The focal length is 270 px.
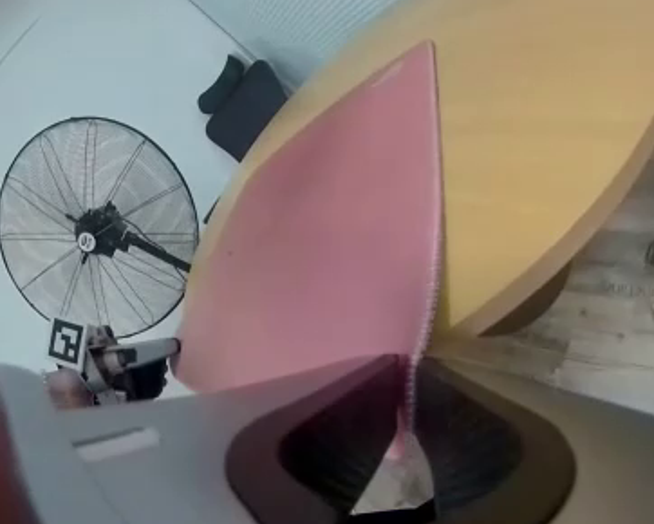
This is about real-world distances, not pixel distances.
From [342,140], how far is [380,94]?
0.067 meters

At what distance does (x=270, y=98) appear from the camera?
1.262m

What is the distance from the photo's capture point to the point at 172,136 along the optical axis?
1.378 meters

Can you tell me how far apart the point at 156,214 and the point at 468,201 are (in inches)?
44.11

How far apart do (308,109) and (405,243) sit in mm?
498

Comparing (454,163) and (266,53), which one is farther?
(266,53)

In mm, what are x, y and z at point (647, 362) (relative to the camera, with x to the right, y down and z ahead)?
(664, 262, 324)

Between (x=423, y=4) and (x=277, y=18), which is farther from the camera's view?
(x=277, y=18)

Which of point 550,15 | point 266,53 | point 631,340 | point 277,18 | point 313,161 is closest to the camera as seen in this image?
point 550,15

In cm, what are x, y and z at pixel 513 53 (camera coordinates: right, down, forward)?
(13.1, -15.7, 13.5)

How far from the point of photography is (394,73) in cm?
26.6

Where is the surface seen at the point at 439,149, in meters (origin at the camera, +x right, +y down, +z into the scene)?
(0.069, -0.072, 0.152)

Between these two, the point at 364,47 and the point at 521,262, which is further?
the point at 364,47

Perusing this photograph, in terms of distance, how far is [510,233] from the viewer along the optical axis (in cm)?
9.5

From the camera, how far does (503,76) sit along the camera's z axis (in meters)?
0.134

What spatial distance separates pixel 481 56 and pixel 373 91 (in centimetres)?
14.5

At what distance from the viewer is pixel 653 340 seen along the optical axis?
32.3 cm

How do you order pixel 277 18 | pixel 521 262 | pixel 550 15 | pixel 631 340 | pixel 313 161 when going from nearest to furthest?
pixel 521 262 < pixel 550 15 < pixel 313 161 < pixel 631 340 < pixel 277 18

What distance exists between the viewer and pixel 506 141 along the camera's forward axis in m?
0.113

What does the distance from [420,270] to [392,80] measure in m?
0.246

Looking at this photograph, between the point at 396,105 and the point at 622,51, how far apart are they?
18.6 cm

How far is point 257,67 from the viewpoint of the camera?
46.86 inches

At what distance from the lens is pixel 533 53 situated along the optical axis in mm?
119
